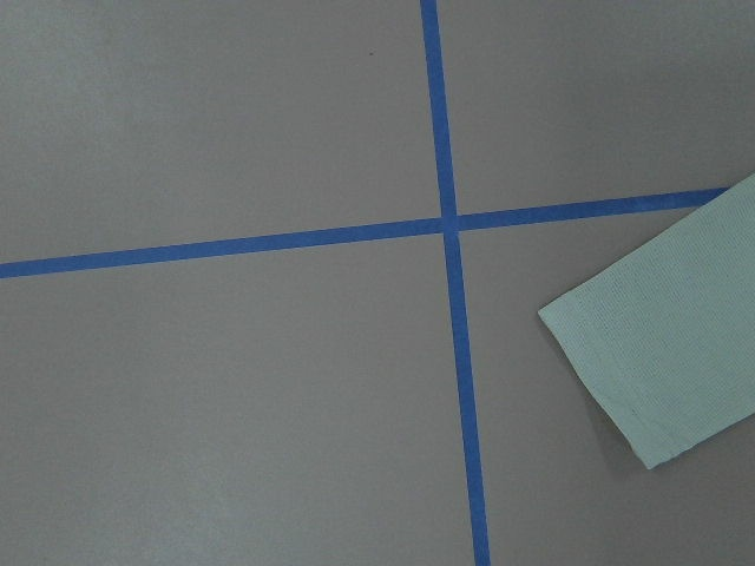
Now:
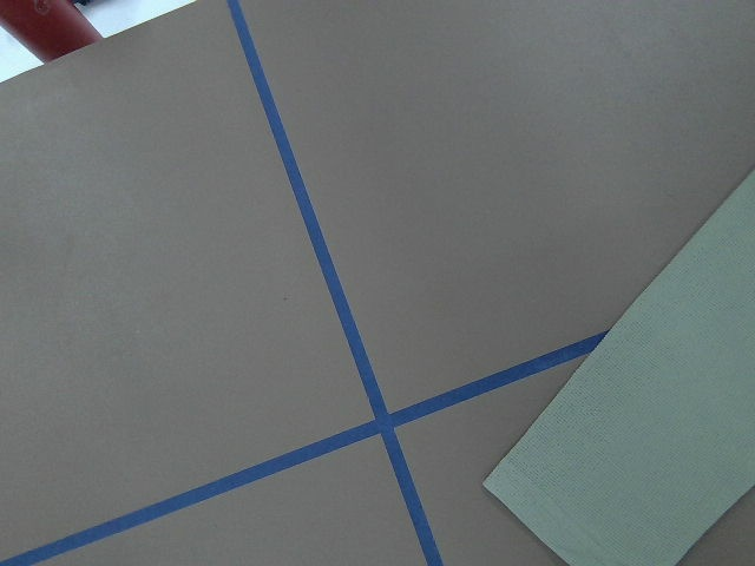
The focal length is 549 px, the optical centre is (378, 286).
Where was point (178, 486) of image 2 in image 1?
[211, 233]
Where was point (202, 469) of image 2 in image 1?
[240, 222]
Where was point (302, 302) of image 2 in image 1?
[391, 63]
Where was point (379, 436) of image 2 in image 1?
[440, 236]
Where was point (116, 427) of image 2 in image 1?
[151, 153]
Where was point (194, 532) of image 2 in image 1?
[219, 284]
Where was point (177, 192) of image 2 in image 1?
out of view
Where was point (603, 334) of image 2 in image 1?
[721, 190]
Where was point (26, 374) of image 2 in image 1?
[56, 68]
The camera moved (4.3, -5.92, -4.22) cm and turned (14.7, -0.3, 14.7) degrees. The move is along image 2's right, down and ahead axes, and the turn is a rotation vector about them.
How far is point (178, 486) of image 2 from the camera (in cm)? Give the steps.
In image 1: (211, 233)
Lens distortion: small
Corrected for the turn = (211, 233) rotated by (-14.7, 0.3, -14.7) degrees = (221, 418)
Shift in y = 418 - 486 = -68 px
Pixels from centre = 418 - 286 = 132 px
Depth = (focal length * move down - pixels from centre * move ahead) / shift = (549 * (-5.92) - 132 * (-4.22)) / (-68) = (-3250.08 - (-557.04)) / (-68) = -2693.04 / (-68) = 39.6 cm
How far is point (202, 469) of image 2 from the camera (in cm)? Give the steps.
In image 1: (240, 222)
Lens distortion: small
Corrected for the turn = (240, 222) rotated by (-14.7, 0.3, -14.7) degrees = (248, 399)
Shift in y = 399 - 469 = -70 px
Pixels from centre = 399 - 286 = 113 px
Depth = (focal length * move down - pixels from centre * move ahead) / shift = (549 * (-5.92) - 113 * (-4.22)) / (-70) = (-3250.08 - (-476.86)) / (-70) = -2773.22 / (-70) = 39.6 cm
